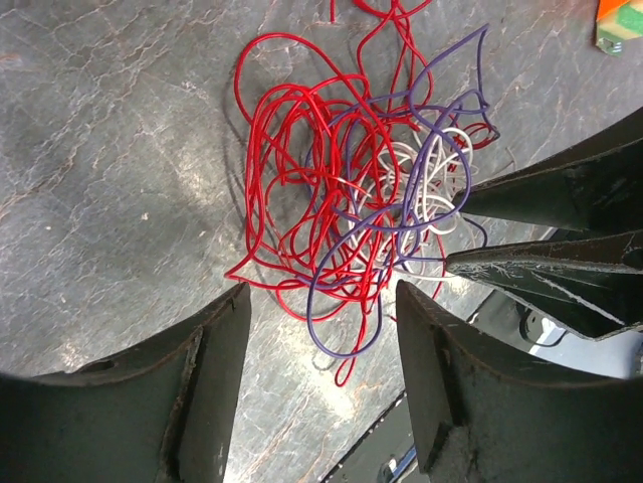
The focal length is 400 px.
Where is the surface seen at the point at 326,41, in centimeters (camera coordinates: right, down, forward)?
(-0.1, -10.0, 19.6)

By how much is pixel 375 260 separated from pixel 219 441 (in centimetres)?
14.0

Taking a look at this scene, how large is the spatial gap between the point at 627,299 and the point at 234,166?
186 millimetres

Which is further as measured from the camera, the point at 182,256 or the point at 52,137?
the point at 182,256

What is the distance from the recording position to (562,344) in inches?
18.56

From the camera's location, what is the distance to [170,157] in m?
0.165

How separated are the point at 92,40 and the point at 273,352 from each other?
0.166m

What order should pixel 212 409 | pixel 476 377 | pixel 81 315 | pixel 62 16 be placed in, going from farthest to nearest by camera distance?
pixel 81 315, pixel 62 16, pixel 212 409, pixel 476 377

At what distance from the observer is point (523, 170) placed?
19.6 cm

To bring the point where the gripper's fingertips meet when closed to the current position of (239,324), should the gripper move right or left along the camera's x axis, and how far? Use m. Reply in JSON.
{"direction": "left", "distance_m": 0.026}

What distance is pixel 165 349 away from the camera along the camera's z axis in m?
0.085

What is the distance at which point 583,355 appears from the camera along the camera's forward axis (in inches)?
20.70

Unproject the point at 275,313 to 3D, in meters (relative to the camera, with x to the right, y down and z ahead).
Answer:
(-0.028, 0.039, 0.216)

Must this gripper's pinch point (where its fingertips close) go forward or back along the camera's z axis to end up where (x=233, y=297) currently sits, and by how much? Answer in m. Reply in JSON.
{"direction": "back", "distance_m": 0.022}

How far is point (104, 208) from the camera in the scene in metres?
0.155

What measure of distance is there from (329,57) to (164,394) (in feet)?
0.589

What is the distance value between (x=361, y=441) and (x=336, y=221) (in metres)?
0.175

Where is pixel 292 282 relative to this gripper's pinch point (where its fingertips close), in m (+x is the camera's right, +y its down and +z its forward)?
(-0.016, 0.002, 0.064)

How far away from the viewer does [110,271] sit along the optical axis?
161 mm

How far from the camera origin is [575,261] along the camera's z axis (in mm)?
158

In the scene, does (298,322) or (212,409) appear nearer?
(212,409)

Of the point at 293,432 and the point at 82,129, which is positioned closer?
the point at 82,129

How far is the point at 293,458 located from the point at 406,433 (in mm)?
109

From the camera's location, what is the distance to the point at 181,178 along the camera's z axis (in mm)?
170

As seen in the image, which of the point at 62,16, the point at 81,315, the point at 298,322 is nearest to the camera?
the point at 62,16

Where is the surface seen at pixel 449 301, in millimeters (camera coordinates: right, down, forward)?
(96, 47, 311)

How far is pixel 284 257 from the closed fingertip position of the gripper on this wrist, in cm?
6.3
